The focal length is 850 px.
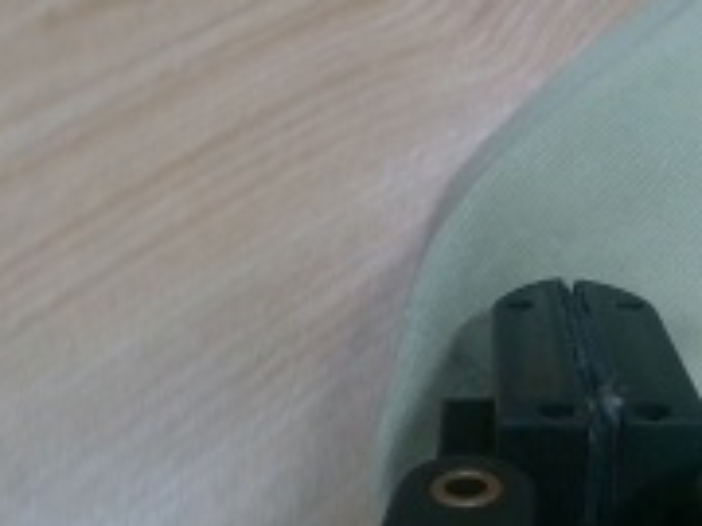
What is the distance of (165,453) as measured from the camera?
0.116 meters

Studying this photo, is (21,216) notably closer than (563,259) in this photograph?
No

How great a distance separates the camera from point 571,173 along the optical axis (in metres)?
0.114

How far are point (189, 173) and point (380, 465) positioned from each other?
0.185ft

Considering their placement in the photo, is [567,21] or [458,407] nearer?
[458,407]

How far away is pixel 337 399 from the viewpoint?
4.60 inches

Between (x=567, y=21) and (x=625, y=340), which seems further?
(x=567, y=21)

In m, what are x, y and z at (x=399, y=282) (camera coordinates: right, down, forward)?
(0.007, 0.003, 0.122)

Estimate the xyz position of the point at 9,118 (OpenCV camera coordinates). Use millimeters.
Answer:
(-53, -23, 147)

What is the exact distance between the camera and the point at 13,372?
12.4cm

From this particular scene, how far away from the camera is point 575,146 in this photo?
4.61 inches

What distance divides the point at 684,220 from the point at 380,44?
0.210ft

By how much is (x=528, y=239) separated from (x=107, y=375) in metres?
0.061

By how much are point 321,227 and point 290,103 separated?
0.081 feet

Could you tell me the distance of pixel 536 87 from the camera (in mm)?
140

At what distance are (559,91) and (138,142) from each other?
67mm

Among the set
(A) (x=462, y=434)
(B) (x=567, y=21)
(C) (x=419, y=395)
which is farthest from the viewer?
(B) (x=567, y=21)

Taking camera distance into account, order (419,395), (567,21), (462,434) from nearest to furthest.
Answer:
(462,434)
(419,395)
(567,21)

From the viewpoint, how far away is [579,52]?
14.3 cm

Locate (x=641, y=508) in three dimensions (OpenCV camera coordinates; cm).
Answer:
(2.6, 2.2, 7.3)

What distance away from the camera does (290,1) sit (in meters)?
0.154

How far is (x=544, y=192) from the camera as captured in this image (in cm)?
11.3
